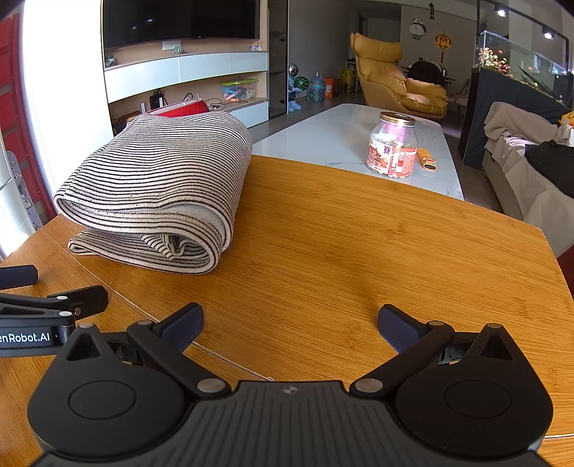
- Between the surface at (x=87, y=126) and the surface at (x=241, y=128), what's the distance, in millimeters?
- Best guess: 1394 millimeters.
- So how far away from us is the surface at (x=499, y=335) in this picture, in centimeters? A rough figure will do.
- Somewhere near 7 centimeters.
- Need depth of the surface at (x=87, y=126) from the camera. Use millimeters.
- Roughly 1029 millimeters.
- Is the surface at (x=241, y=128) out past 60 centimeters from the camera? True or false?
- false
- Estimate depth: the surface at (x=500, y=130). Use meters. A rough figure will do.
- Somewhere near 1.32 meters.
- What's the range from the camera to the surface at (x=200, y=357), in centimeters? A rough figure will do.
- 13 centimeters.
